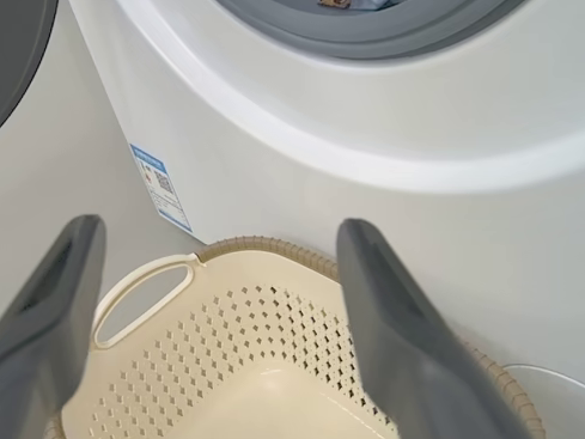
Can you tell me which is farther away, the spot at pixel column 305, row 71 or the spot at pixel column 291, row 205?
the spot at pixel column 291, row 205
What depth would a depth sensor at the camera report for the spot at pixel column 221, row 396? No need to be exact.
20 inches
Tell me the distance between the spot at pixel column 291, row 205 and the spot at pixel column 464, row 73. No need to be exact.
7 inches
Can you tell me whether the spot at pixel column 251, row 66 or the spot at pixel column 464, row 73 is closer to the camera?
the spot at pixel column 464, row 73
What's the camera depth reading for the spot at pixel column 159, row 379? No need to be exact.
18 inches
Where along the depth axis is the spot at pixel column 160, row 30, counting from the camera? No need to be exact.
17 inches
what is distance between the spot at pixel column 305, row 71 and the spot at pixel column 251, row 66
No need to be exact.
2 inches
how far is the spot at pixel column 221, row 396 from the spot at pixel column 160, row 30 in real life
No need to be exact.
12 inches
